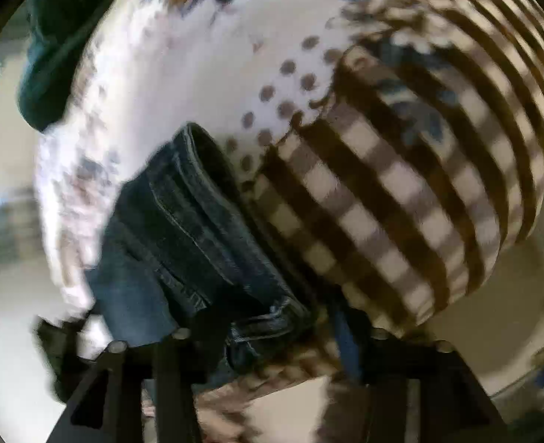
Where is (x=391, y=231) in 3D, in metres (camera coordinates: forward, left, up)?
(0.125, -0.072, -0.005)

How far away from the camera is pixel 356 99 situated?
0.388ft

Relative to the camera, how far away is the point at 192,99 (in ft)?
0.587

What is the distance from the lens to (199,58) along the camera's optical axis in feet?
0.556

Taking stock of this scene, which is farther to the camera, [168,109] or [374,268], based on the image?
[168,109]

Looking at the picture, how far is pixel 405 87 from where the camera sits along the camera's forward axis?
10.2 centimetres

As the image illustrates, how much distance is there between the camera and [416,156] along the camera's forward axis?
0.358ft

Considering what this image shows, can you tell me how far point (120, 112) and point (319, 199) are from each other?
280mm

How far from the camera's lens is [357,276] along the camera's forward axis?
0.457 ft

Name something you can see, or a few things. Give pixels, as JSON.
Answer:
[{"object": "jeans", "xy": [192, 239]}]

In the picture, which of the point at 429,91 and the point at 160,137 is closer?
the point at 429,91

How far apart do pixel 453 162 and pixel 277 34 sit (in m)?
0.152

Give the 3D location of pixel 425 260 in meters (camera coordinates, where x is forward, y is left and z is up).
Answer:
(0.120, -0.097, -0.024)

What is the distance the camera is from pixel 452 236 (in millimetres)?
110

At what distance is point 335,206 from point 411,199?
1.86 inches

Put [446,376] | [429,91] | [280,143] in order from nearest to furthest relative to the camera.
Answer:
1. [446,376]
2. [429,91]
3. [280,143]

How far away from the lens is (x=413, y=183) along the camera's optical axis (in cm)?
11.4
